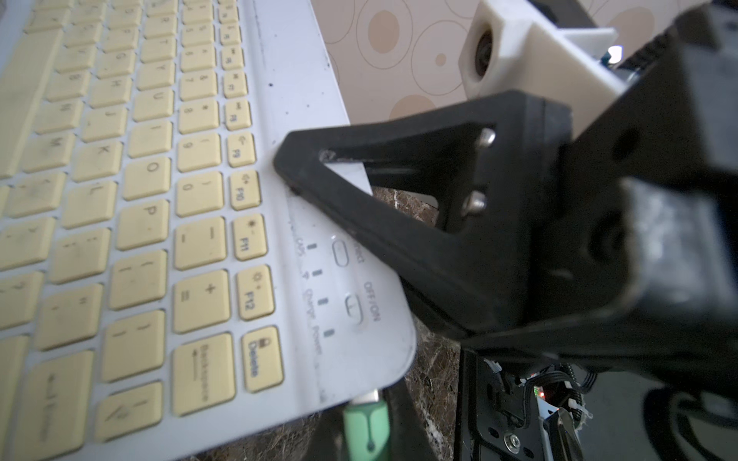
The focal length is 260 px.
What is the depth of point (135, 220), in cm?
8.2
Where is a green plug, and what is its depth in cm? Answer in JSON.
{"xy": [366, 425], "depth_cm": 6.4}
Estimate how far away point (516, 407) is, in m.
0.257
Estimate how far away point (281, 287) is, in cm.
7.5
